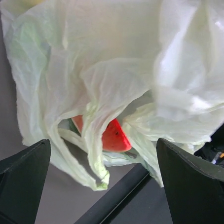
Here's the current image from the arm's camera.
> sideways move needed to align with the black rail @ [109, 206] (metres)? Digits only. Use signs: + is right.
+0.013
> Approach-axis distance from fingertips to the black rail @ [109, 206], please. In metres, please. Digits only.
0.014
